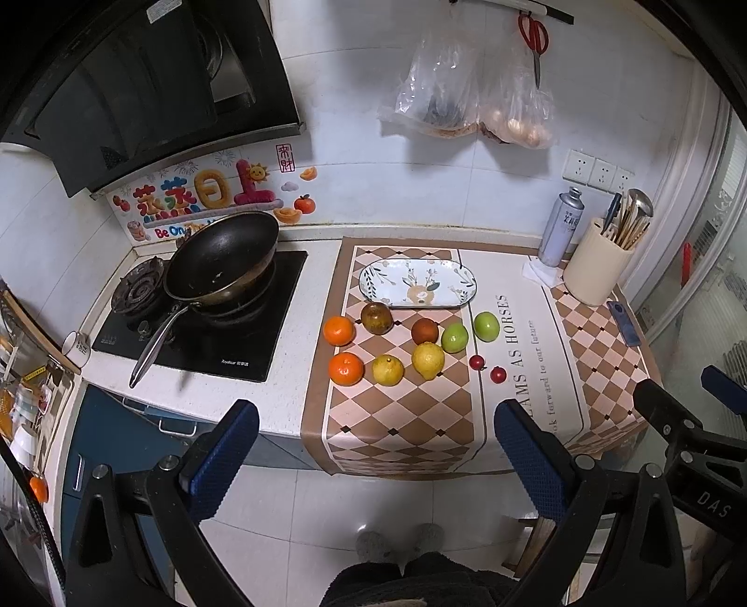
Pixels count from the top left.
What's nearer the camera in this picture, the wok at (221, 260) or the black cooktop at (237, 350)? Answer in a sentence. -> In this photo, of the wok at (221, 260) and the black cooktop at (237, 350), the one closer to the camera is the black cooktop.
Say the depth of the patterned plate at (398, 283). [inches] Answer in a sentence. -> The patterned plate at (398, 283) has a depth from the camera of 26.4 inches.
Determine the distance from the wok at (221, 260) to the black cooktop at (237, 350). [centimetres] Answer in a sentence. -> The estimated distance from the black cooktop at (237, 350) to the wok at (221, 260) is 26.4 centimetres.
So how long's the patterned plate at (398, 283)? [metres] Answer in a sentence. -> Measured along its longest side, the patterned plate at (398, 283) is about 0.275 metres.
